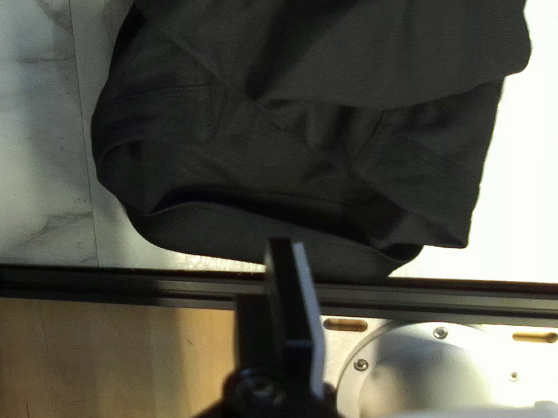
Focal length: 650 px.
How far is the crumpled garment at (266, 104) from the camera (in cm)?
34.9
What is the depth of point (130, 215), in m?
0.381
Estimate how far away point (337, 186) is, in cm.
38.5
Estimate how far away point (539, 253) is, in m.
0.398
